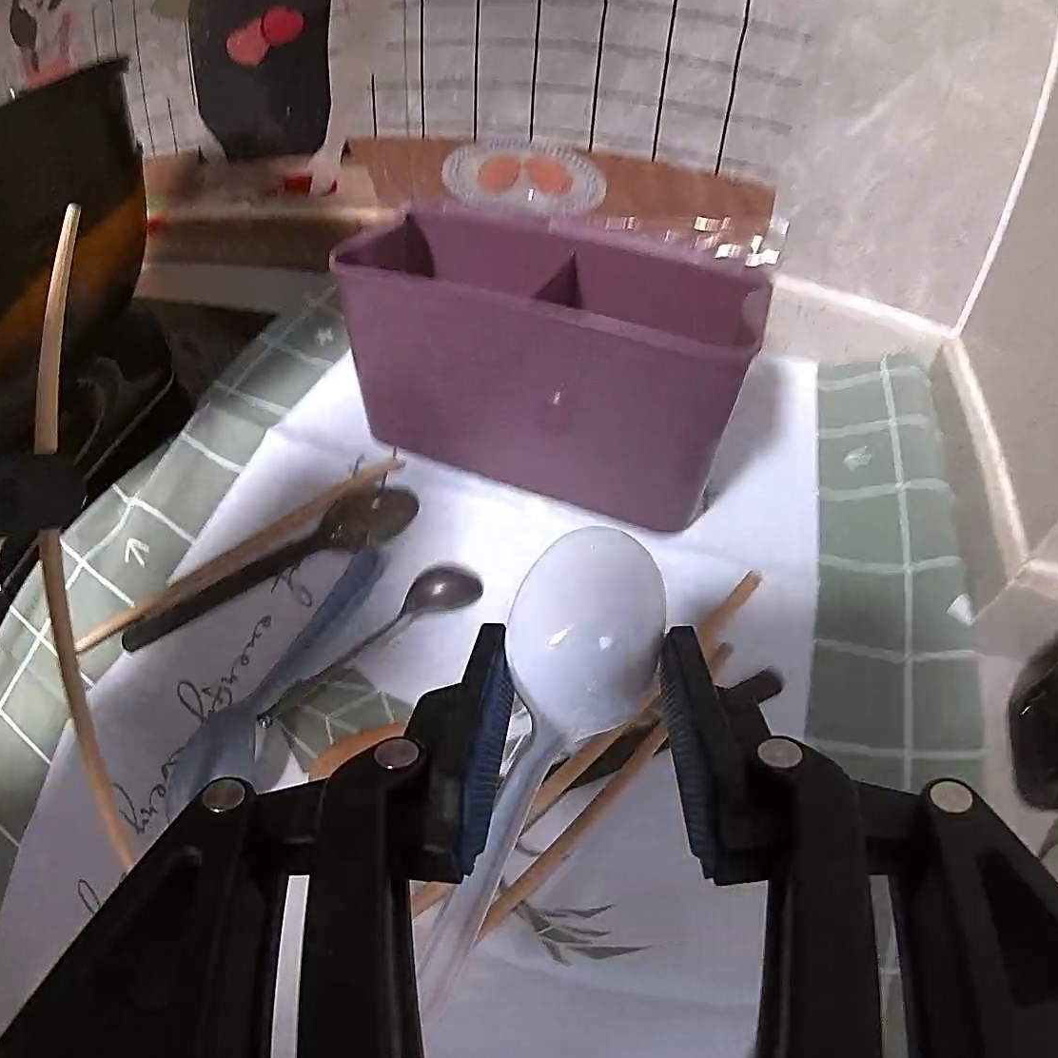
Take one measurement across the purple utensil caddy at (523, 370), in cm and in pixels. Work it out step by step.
Real size ≈ 13.1 cm
Opposite edges: (490, 476), (570, 223)
Apparent size = √((570 − 490)² + (476 − 223)²) = 265 px
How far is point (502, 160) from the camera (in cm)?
34.7
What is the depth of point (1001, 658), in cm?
23.4
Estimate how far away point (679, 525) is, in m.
0.27
